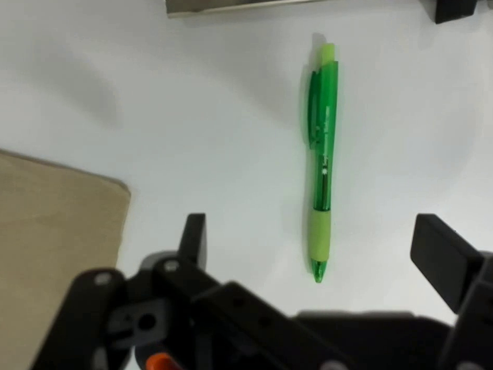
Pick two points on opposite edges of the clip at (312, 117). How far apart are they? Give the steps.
Physical span ≈ 4.1 cm
Opposite edges: (311, 149), (314, 71)
Span in pixels = √((314 − 311)² + (149 − 71)²) = 78 px
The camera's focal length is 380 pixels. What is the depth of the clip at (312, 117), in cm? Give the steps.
Distance from the camera = focal length × physical span / span in pixels = 380 × 4.1 / 78 = 20.0 cm
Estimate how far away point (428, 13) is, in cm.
19.2
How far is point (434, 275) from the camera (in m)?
0.143
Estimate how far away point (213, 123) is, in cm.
20.9
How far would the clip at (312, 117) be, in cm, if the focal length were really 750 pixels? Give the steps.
Distance from the camera = focal length × physical span / span in pixels = 750 × 4.1 / 78 = 39.4 cm
